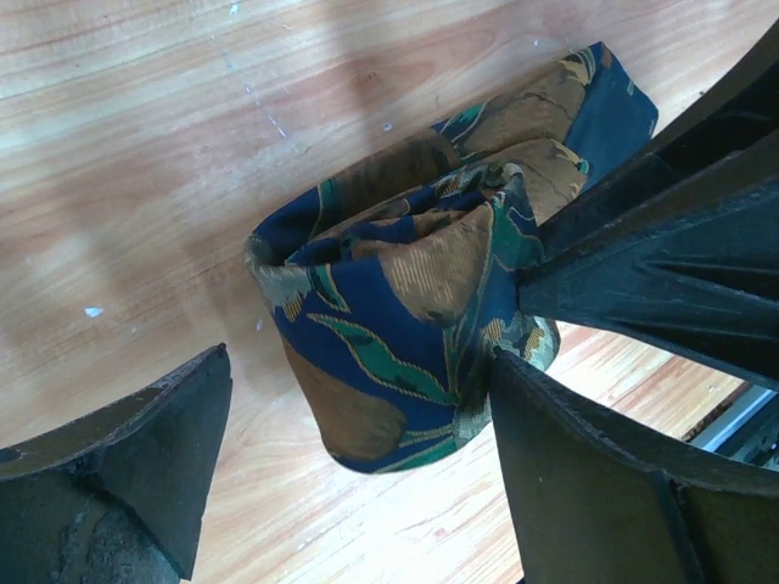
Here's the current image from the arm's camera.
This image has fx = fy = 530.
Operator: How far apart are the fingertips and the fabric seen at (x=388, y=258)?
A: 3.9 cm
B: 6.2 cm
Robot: A
